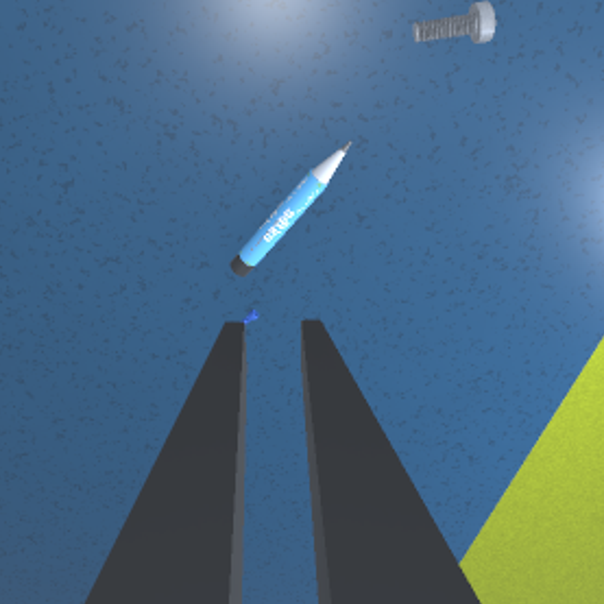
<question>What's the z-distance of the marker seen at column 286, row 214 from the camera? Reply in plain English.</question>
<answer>The distance between the lens and the marker seen at column 286, row 214 is 30.9 centimeters.</answer>
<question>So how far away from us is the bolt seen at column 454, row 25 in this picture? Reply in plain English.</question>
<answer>The bolt seen at column 454, row 25 appears at a camera distance of 24.4 centimeters.</answer>
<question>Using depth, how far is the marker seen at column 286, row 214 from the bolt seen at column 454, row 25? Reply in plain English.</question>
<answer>The bolt seen at column 454, row 25 lies at a distance from the marker seen at column 286, row 214 of about 13.2 centimeters.</answer>
